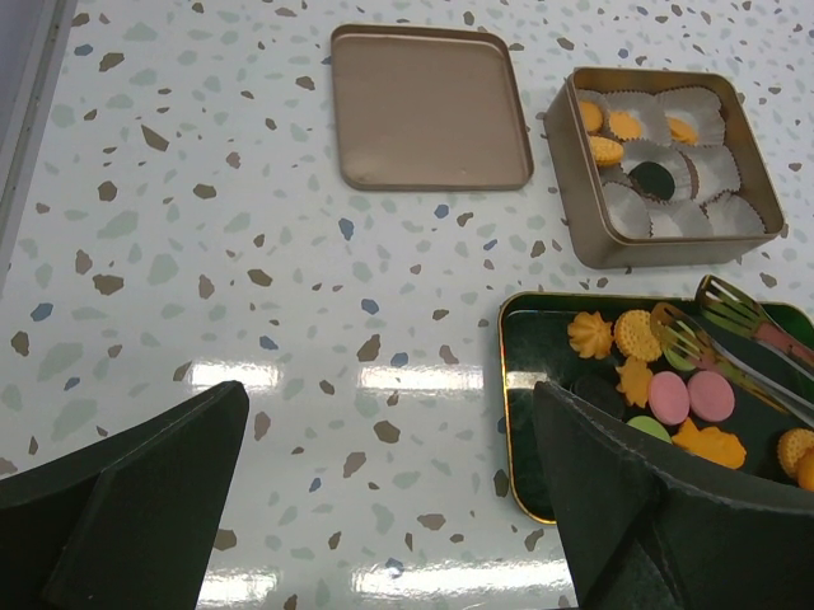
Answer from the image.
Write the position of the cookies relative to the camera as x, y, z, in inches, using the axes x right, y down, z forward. (8.4, 2.9, 16.2)
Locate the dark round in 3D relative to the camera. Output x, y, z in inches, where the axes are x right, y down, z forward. (9.5, -5.1, 19.4)
